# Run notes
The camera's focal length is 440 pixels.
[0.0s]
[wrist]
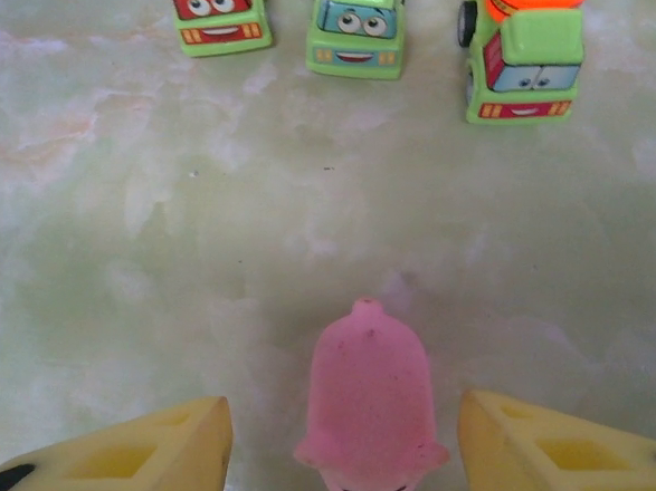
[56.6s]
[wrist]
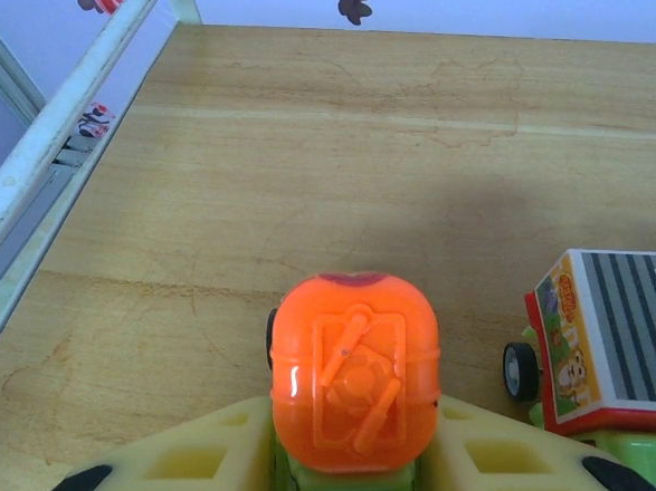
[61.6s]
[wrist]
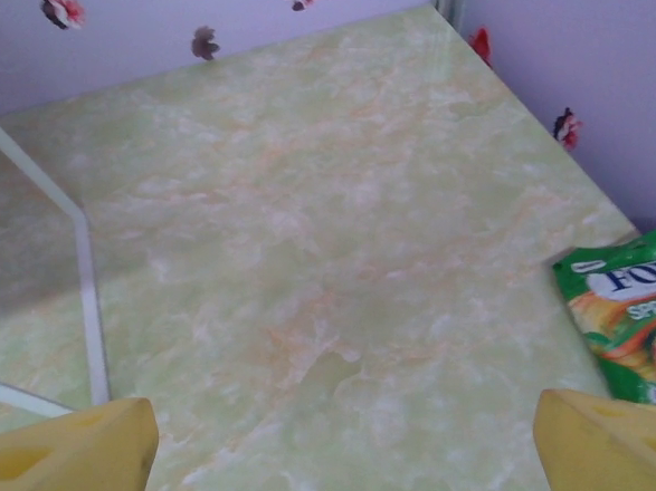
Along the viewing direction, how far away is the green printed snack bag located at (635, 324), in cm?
Roughly 29.4 centimetres from the viewpoint.
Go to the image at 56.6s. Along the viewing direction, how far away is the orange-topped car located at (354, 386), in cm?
About 6.2 centimetres from the camera.
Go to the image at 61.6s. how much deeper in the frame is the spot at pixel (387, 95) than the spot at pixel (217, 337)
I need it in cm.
About 13.9 centimetres.
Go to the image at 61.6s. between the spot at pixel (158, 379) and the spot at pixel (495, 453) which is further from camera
Probably the spot at pixel (158, 379).
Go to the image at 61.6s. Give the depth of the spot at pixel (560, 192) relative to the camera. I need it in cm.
Somewhere near 38.9 centimetres.
